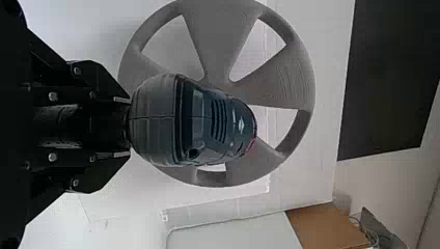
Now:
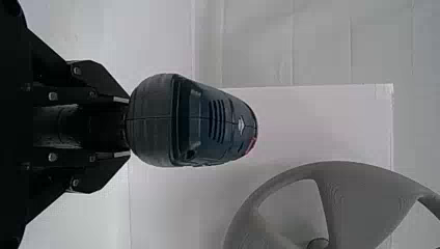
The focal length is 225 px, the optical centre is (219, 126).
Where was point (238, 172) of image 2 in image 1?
[129, 29]
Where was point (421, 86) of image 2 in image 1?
out of view
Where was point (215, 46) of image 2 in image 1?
out of view
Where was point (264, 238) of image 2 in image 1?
[145, 69]
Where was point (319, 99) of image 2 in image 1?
out of view
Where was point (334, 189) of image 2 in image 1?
[195, 15]
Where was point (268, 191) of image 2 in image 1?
[146, 31]
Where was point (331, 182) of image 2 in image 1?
[193, 9]
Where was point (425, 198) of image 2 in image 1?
[266, 16]
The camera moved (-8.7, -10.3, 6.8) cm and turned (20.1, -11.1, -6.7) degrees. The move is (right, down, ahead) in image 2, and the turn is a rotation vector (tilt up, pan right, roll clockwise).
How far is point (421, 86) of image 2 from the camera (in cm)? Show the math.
In image 1: out of view, so can't triangulate
Depth by eye ≈ 87.3 cm
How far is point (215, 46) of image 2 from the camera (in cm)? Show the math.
In image 1: out of view, so can't triangulate
Depth by eye ≈ 93.2 cm
